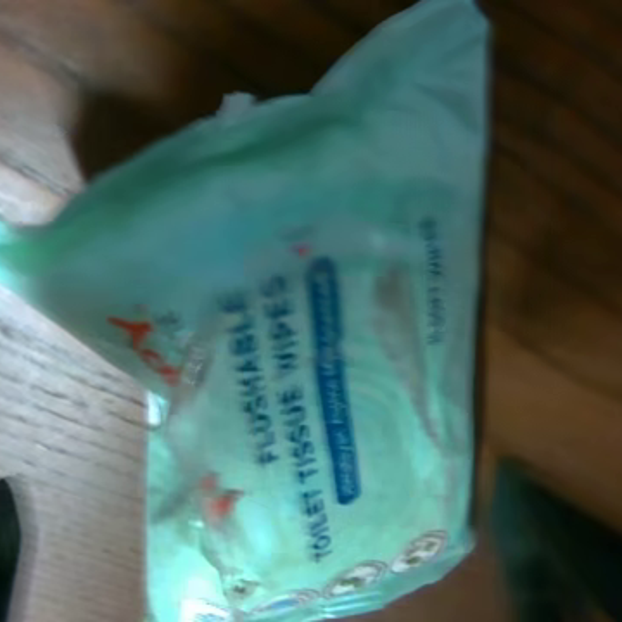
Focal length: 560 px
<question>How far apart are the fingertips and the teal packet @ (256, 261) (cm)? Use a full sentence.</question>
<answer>Right now, the teal packet @ (256, 261) is 4.6 centimeters from the gripper tips.</answer>
